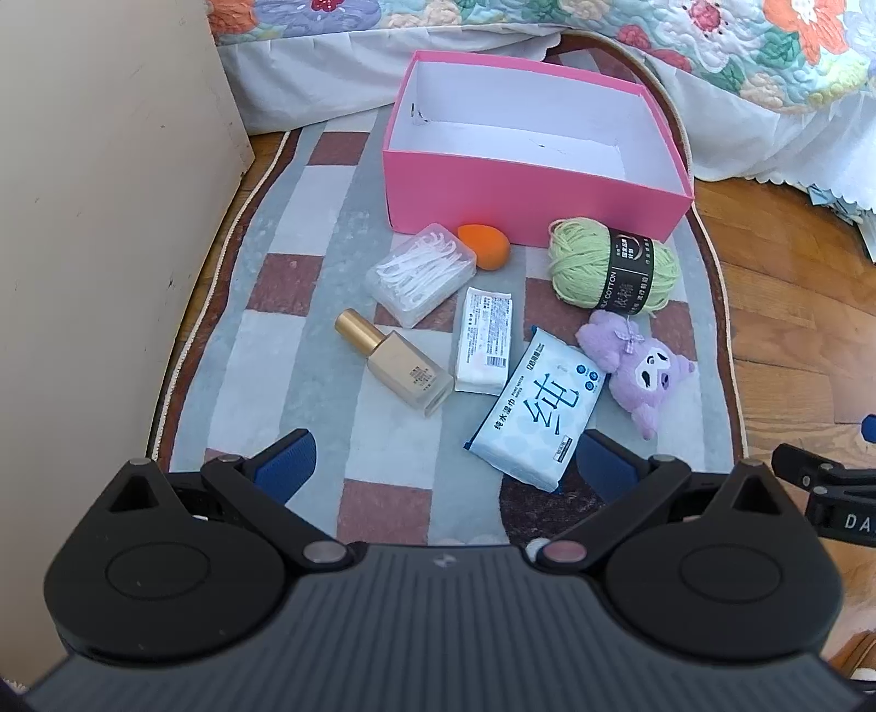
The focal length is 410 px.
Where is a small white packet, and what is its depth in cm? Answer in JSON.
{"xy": [483, 343], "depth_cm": 33.4}
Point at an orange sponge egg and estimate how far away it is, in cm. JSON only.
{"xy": [483, 246], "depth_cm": 36.5}
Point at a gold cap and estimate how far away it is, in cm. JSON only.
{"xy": [359, 331], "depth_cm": 33.0}
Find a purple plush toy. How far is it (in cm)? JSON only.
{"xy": [639, 362], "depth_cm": 31.2}
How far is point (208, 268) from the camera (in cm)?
38.4
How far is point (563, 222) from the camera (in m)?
0.346
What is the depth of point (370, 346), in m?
0.325
